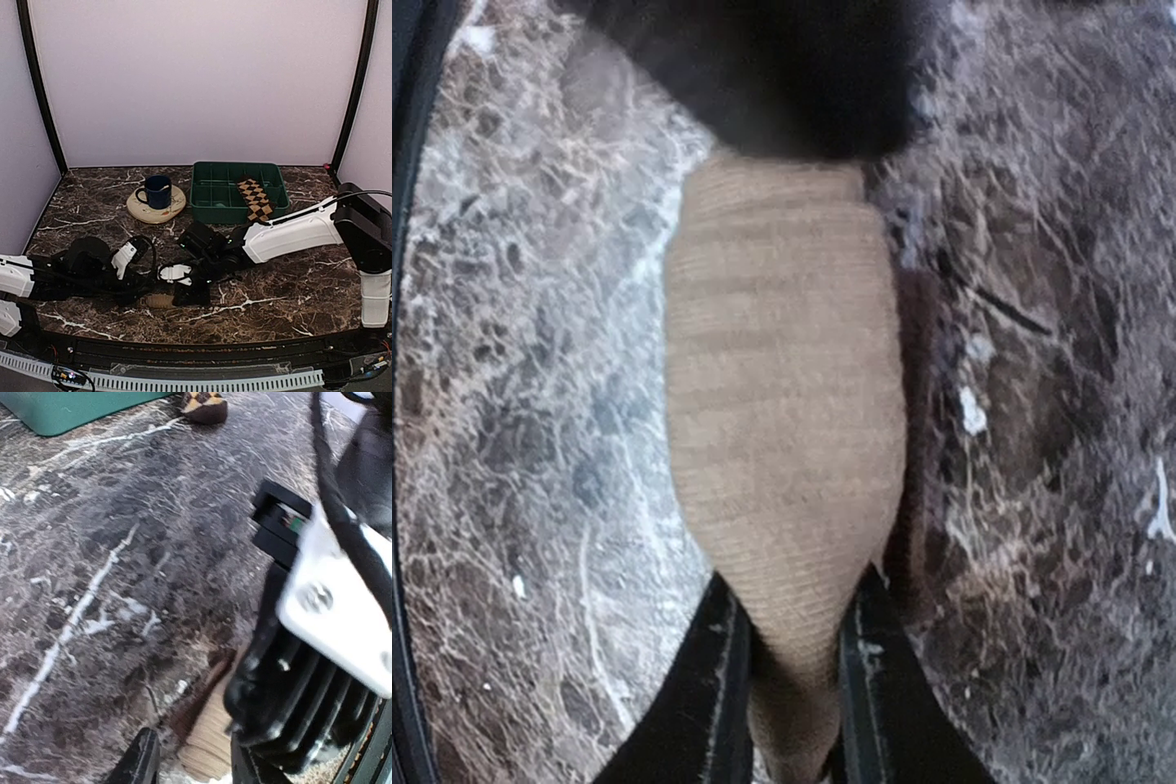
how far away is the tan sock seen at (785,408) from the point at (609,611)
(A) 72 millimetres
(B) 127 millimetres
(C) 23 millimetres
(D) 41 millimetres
A
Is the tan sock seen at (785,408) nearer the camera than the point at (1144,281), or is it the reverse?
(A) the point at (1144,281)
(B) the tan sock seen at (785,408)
B
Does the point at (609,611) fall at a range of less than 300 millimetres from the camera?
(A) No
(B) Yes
B
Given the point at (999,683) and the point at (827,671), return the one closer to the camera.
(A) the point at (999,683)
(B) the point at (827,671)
B
